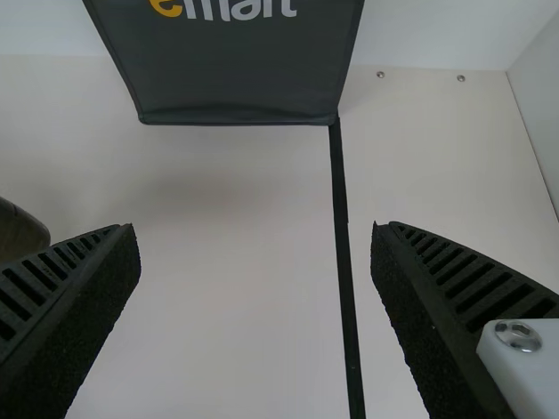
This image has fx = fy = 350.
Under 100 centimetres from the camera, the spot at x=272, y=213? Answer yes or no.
yes
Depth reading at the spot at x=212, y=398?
about 37.6 centimetres
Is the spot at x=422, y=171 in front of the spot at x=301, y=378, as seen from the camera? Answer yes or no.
no
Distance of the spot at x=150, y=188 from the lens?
about 48.0 centimetres
